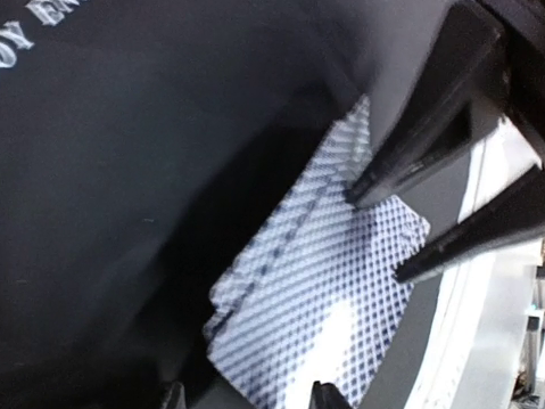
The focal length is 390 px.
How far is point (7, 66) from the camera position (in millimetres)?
67

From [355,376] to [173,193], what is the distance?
8.2cm

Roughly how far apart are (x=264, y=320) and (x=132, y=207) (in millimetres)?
48

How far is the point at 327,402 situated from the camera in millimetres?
80

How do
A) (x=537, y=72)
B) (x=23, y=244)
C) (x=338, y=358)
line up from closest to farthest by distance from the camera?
(x=23, y=244), (x=537, y=72), (x=338, y=358)

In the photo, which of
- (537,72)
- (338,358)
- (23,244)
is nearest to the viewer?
(23,244)

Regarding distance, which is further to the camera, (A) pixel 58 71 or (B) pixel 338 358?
(B) pixel 338 358

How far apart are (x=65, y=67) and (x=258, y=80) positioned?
62 millimetres

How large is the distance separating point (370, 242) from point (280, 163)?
0.04 metres

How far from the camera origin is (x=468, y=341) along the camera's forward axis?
0.29 m

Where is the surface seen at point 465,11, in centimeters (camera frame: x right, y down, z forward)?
(5.8, -5.7, 9.6)

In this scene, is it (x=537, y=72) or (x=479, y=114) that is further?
(x=479, y=114)

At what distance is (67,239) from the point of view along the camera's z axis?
0.258 feet

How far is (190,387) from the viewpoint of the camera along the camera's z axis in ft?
0.33

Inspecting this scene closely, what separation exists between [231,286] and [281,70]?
7.4 cm

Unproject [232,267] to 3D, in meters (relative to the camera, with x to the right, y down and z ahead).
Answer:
(-0.011, 0.018, 0.108)

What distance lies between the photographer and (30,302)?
0.235 feet

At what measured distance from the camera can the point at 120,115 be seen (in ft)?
0.29

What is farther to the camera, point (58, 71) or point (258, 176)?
point (258, 176)

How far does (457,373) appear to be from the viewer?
27.4 centimetres

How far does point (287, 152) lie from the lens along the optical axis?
0.13m

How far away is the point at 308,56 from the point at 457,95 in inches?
2.33

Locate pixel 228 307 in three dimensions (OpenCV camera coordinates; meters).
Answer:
(-0.012, 0.028, 0.103)
